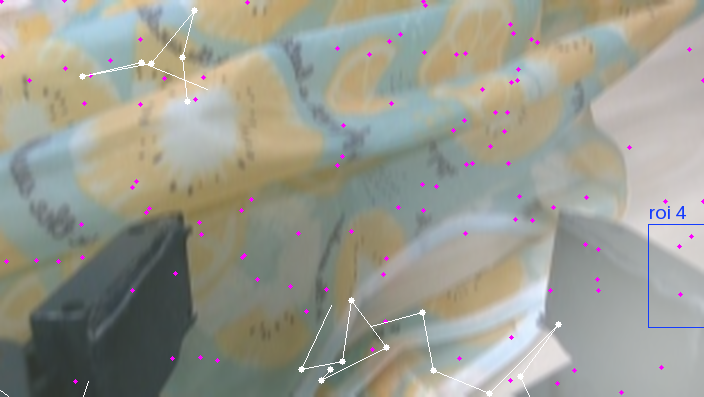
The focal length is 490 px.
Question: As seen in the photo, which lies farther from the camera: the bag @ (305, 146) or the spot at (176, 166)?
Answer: the bag @ (305, 146)

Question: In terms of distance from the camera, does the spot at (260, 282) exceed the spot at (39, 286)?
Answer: yes

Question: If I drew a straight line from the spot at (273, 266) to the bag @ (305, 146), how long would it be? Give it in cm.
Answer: roughly 4.2 centimetres

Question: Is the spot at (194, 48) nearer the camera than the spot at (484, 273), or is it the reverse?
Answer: the spot at (194, 48)

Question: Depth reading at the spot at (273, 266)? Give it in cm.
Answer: roughly 15.6 centimetres

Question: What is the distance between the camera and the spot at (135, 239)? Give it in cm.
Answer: roughly 8.7 centimetres

